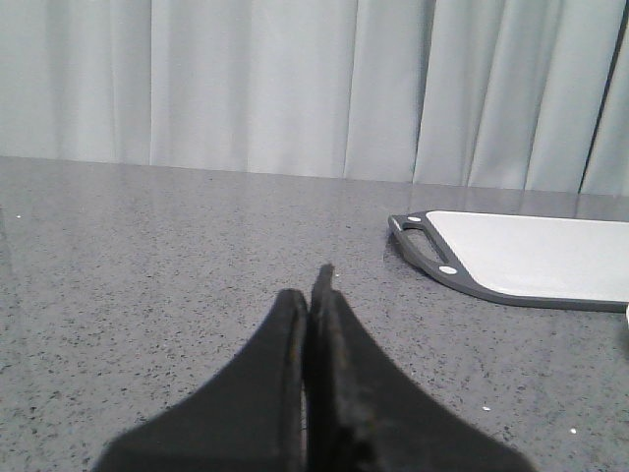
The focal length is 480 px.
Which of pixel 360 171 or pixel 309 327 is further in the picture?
pixel 360 171

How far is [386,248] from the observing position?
1.628ft

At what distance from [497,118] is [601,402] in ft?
1.87

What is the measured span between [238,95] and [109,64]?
19.7 cm

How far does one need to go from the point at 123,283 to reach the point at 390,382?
34.9 centimetres

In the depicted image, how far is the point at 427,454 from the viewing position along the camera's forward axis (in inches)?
2.24

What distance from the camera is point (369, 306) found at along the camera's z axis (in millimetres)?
372

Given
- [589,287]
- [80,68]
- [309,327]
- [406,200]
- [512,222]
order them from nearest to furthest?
[309,327] < [589,287] < [512,222] < [406,200] < [80,68]

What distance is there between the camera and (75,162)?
0.78m

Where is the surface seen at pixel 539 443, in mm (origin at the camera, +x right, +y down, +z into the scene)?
(112, 115, 243)

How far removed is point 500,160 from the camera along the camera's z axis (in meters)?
0.80

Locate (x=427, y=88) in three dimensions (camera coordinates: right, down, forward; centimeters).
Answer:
(17.2, -19.4, 74.3)

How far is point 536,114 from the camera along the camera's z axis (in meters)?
0.79

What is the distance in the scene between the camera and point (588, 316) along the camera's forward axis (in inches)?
15.02

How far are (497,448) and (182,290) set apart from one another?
0.34 metres

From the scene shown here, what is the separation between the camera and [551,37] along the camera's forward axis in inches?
29.49

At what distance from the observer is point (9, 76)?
742 millimetres

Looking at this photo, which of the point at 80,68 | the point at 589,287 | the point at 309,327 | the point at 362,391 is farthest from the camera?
the point at 80,68

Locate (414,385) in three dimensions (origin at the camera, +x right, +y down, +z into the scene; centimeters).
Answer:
(1.6, 2.8, 7.8)

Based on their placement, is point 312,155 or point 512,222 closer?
point 512,222

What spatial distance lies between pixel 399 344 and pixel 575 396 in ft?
0.34

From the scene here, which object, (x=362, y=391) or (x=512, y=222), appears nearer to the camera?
(x=362, y=391)

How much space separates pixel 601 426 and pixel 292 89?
2.000 feet
